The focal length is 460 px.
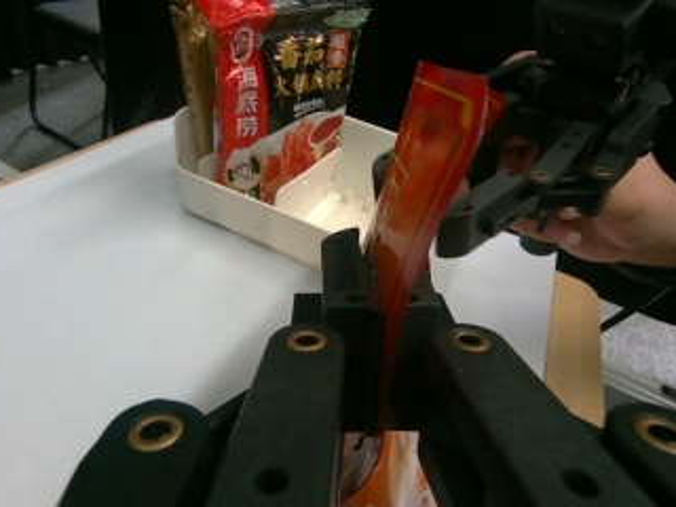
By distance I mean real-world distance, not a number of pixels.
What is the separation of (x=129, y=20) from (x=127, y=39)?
0.186ft

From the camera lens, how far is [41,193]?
417mm

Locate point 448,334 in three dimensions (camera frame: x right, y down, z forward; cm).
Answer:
(1.8, 1.3, 7.6)

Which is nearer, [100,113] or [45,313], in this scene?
[45,313]

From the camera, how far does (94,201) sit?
423 millimetres

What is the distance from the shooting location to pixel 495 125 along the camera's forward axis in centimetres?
23.5

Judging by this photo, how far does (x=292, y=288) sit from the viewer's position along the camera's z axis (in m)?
0.385

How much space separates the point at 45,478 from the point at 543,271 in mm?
454

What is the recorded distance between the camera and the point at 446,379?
2.70 inches

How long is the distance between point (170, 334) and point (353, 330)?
0.273 metres

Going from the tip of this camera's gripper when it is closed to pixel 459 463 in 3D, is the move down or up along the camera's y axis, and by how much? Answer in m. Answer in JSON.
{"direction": "down", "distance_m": 0.026}

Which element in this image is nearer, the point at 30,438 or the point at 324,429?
the point at 324,429

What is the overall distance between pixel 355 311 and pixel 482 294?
0.374 metres

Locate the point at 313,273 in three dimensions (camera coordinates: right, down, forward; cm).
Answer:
(-2.2, 1.8, 40.6)

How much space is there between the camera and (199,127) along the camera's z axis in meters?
0.402

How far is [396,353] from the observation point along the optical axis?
0.081 metres

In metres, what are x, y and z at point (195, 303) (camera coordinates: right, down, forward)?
(-0.110, 0.038, 0.350)

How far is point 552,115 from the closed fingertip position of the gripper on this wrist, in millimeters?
167

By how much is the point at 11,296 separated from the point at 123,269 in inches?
3.08

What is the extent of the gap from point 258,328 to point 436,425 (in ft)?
0.906

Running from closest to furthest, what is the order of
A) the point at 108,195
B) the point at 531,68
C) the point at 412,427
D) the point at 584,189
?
1. the point at 412,427
2. the point at 584,189
3. the point at 531,68
4. the point at 108,195

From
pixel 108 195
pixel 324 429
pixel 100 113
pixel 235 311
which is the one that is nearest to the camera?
pixel 324 429

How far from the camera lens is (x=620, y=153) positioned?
0.193m

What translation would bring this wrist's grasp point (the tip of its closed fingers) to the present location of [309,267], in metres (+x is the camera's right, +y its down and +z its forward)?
(-0.031, 0.005, 0.298)

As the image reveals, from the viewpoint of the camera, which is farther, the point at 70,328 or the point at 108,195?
the point at 108,195

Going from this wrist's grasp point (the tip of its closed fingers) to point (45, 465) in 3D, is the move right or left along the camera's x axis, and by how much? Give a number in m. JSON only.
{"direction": "left", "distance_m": 0.161}

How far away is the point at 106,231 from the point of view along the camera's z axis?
395 millimetres
